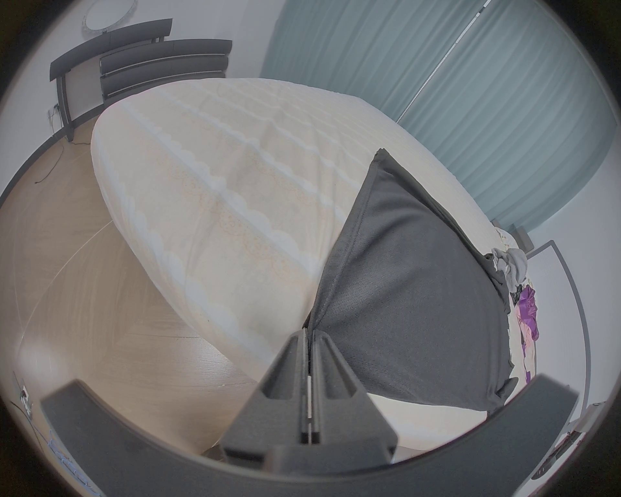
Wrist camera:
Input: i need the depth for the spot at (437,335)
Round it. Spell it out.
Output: six inches
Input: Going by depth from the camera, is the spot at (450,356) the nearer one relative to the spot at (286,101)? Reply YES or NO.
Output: YES
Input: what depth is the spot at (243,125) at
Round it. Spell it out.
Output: eight inches
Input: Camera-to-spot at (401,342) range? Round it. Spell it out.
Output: five inches
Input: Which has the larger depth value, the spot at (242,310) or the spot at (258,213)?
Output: the spot at (258,213)
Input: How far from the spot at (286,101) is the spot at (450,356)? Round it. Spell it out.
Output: twenty-two inches
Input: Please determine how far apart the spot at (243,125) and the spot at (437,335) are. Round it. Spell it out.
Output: fourteen inches
